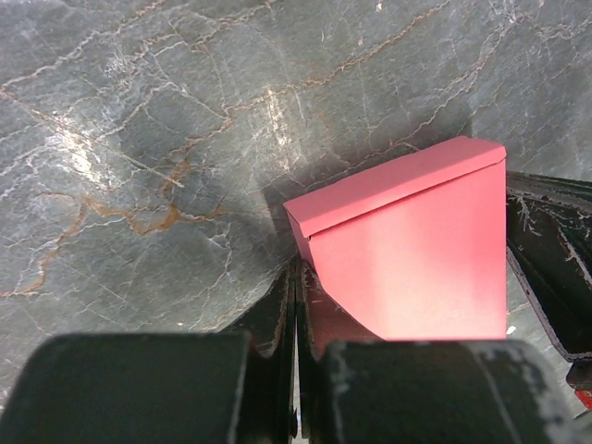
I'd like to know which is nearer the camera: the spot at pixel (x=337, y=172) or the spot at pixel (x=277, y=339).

The spot at pixel (x=277, y=339)

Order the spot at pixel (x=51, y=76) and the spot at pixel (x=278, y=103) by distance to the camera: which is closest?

The spot at pixel (x=51, y=76)

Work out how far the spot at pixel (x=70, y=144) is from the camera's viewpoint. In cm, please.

10.8 cm

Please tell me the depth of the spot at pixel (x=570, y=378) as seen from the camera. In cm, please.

13.5 cm

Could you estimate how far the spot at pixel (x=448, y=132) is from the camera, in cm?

15.3 cm

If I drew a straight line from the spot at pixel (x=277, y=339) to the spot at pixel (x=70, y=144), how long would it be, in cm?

8.7 cm

